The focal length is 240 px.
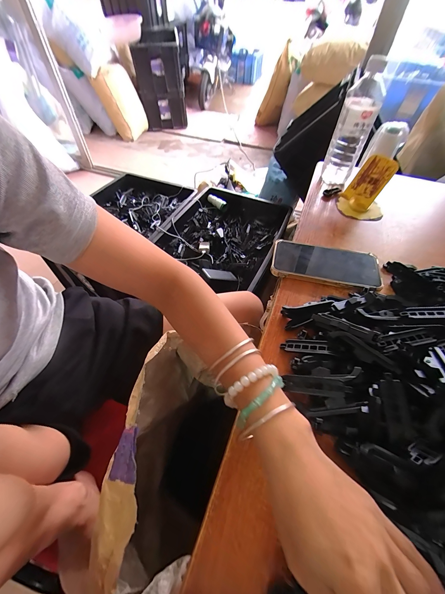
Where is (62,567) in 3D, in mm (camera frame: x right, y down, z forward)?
(-200, 338, 297)

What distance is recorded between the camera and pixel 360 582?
0.457 feet

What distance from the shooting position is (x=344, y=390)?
0.804 feet

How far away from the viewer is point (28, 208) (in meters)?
0.173

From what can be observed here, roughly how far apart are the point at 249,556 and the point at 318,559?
75mm

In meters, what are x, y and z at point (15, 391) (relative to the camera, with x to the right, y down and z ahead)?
(-0.222, 0.101, 0.256)

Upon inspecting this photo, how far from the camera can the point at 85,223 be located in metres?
0.198

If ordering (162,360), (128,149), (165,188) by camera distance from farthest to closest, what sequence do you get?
(128,149)
(165,188)
(162,360)

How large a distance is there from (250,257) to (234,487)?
0.758 meters

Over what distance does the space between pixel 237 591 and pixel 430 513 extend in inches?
6.36

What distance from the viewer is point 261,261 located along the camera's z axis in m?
0.873

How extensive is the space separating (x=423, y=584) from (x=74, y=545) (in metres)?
0.367

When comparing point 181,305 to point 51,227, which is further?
point 181,305

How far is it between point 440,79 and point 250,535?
7.397 ft

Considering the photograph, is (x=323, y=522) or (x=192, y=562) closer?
(x=323, y=522)

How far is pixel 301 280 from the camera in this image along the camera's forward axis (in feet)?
1.241

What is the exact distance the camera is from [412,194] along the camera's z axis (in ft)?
2.070

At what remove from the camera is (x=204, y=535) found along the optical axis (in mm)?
200

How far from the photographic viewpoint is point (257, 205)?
41.56 inches

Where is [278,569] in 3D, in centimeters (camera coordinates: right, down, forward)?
(4.5, 21.9, 19.2)

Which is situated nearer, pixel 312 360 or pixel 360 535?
pixel 360 535

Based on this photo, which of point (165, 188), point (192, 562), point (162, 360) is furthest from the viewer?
point (165, 188)

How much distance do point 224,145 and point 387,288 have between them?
2.275 metres
